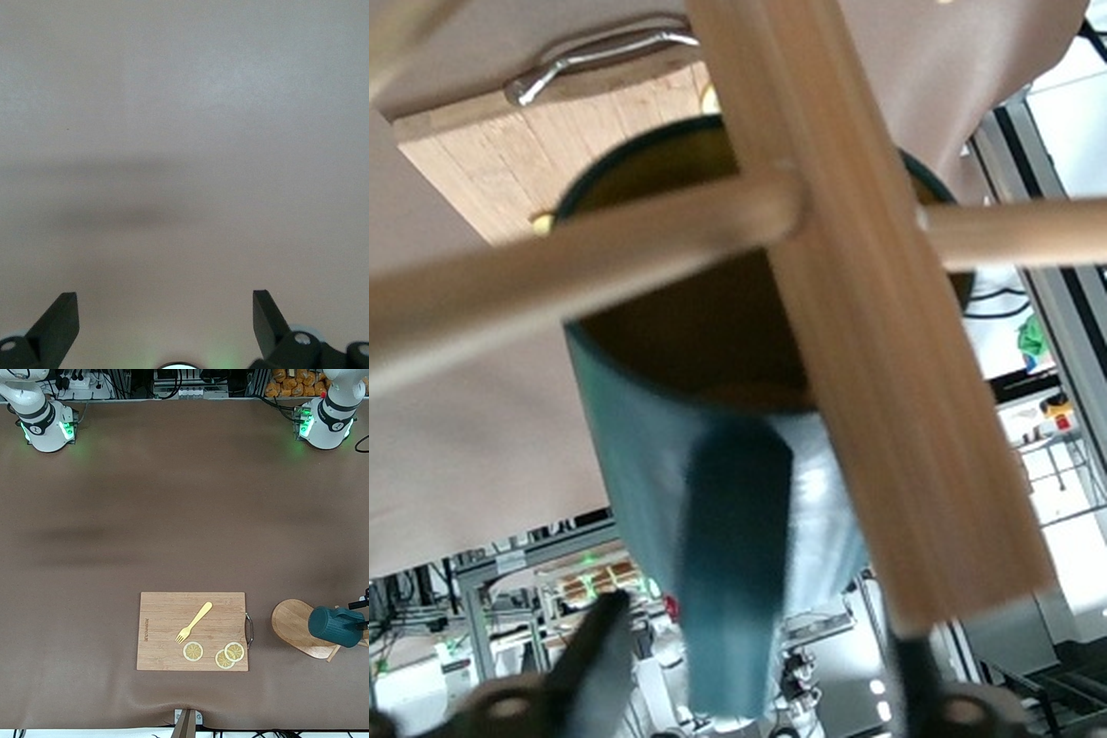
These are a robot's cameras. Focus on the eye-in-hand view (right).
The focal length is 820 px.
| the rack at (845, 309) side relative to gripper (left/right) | right |
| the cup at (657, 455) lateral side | left |
